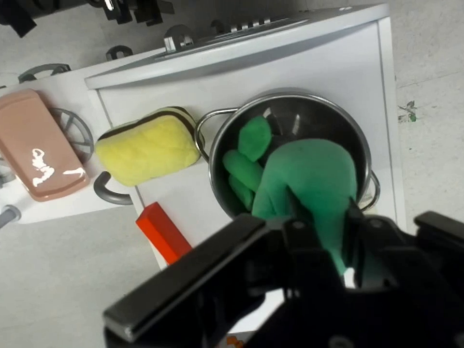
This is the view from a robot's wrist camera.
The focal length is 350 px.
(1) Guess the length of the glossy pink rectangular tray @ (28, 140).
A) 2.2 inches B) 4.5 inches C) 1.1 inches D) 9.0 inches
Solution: D
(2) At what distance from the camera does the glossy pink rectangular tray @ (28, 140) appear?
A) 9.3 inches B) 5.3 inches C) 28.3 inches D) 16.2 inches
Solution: C
